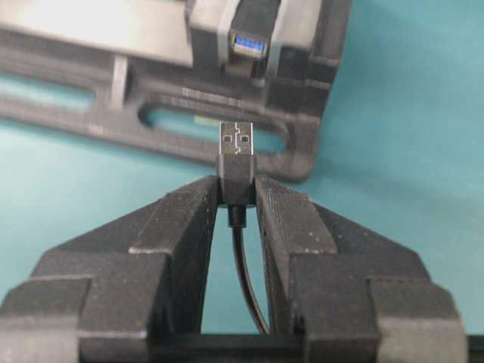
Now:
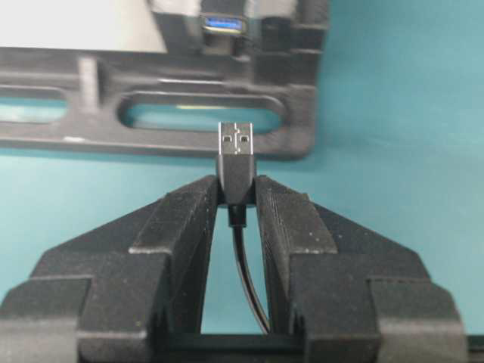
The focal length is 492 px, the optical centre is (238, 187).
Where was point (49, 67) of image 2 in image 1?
[85, 62]
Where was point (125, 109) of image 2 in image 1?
[147, 111]
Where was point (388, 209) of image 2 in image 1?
hidden
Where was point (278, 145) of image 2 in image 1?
[279, 164]
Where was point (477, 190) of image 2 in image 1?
[455, 235]
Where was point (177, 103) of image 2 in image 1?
[195, 114]
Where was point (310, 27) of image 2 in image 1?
[323, 62]
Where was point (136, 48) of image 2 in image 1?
[167, 57]
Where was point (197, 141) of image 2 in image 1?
[207, 149]
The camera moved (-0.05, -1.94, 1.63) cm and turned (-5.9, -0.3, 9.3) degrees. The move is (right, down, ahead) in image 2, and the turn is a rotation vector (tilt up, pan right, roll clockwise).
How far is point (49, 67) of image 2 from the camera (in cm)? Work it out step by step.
Match in image 1: (85, 62)
Lens distortion: small
Without the rotation = (85, 62) rotated by (5.9, 0.3, -9.3) degrees = (60, 34)
Parallax in y = 34 - 67 = -33 px
Pixels from centre = 34 - 187 = -153 px
Depth = (focal length × move down - pixels from centre × move ahead) / parallax = (492 × (-1.94) - (-153) × 1.63) / (-33) = (-954.48 - (-249.39)) / (-33) = -705.09 / (-33) = 21.4 cm
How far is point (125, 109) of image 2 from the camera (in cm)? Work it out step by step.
Match in image 1: (147, 111)
Lens distortion: small
Without the rotation = (147, 111) rotated by (5.9, 0.3, -9.3) degrees = (132, 74)
Parallax in y = 74 - 109 = -35 px
Pixels from centre = 74 - 187 = -113 px
Depth = (focal length × move down - pixels from centre × move ahead) / parallax = (492 × (-1.94) - (-113) × 1.63) / (-35) = (-954.48 - (-184.19)) / (-35) = -770.29 / (-35) = 22.0 cm
